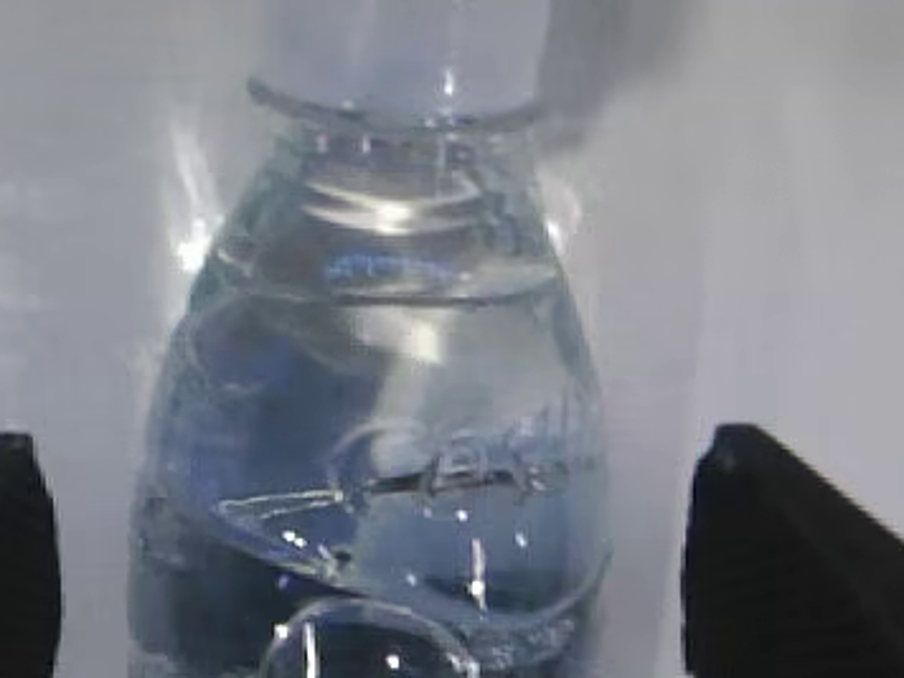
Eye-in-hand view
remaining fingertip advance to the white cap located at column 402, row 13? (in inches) ~2.4 inches
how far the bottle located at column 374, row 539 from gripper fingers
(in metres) ~0.016 metres
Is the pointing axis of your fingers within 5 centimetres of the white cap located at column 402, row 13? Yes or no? Yes
